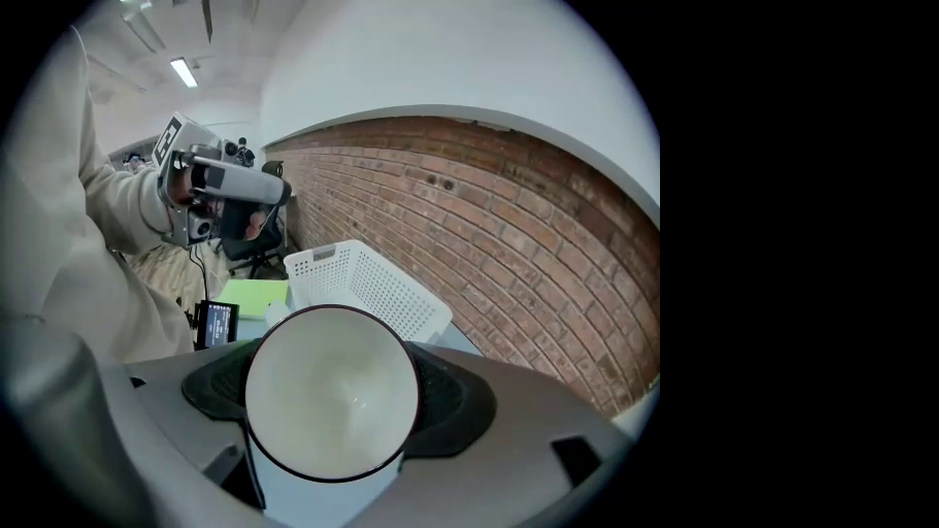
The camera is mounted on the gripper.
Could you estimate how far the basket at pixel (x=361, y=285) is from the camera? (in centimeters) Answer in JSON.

{"result_cm": 52.2}

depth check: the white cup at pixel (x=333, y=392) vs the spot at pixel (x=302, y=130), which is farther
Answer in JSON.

{"result": "spot at pixel (x=302, y=130)"}

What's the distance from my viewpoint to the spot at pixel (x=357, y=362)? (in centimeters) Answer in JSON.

{"result_cm": 7.8}

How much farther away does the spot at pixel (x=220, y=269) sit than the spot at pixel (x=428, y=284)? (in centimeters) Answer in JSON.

{"result_cm": 104.9}

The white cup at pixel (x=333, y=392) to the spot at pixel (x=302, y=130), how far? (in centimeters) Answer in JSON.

{"result_cm": 149.6}

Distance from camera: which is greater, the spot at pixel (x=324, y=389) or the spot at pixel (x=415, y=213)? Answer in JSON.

{"result": "spot at pixel (x=415, y=213)"}

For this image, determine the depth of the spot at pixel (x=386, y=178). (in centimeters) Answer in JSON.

{"result_cm": 64.7}

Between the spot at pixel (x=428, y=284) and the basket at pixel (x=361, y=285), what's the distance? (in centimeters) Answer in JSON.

{"result_cm": 30.5}

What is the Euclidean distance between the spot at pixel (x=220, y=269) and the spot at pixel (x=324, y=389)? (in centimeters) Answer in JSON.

{"result_cm": 202.8}

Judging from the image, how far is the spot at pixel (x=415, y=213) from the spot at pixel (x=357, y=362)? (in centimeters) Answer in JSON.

{"result_cm": 64.7}

